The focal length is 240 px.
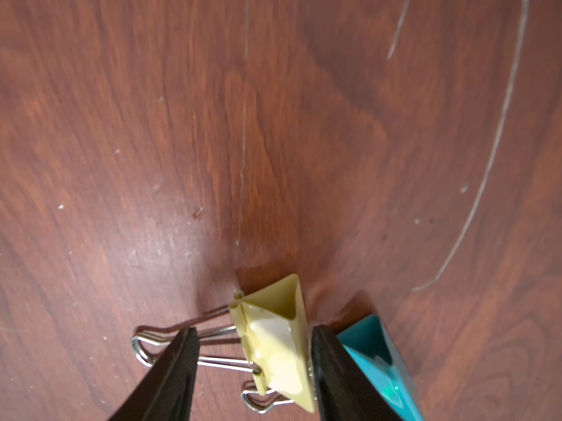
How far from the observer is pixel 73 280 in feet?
0.294

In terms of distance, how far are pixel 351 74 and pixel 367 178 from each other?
0.099 feet

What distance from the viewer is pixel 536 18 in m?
0.068

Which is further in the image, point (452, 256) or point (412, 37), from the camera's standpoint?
point (452, 256)

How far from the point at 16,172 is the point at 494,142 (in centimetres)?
15.5

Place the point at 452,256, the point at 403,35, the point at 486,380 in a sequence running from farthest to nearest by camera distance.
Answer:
the point at 486,380 > the point at 452,256 > the point at 403,35

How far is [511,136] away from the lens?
8.0 cm

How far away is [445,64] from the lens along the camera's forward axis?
2.76 inches

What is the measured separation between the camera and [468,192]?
0.087 meters

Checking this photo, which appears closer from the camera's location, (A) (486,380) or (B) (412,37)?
(B) (412,37)

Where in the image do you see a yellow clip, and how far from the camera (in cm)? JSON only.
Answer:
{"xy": [277, 346], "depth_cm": 8.8}

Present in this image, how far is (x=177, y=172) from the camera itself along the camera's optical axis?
0.075 meters

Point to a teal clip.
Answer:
(379, 360)

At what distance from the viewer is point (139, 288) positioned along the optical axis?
94mm

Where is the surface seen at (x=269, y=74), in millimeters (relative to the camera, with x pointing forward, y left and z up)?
(66, 4, 36)

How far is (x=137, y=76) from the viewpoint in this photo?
63mm

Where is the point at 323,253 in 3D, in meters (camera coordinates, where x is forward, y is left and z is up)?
(0.092, -0.015, -0.015)

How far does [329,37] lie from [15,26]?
0.277 feet

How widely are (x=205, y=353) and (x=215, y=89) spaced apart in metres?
0.109
